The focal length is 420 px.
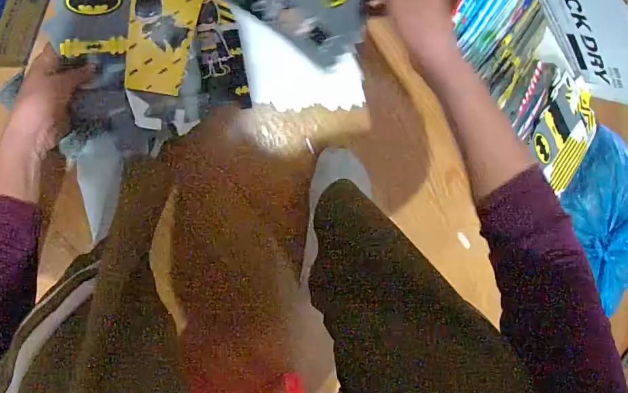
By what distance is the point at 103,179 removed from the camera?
0.472m

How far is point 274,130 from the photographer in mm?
541

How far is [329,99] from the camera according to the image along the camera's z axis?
54.9cm

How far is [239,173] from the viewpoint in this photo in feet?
1.807

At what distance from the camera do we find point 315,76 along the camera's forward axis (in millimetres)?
531

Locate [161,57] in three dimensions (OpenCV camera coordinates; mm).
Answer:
(-157, -156, 418)

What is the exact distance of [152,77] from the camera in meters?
0.416

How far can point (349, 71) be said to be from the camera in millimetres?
548

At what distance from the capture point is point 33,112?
1.008 feet

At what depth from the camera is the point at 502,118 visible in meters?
0.335
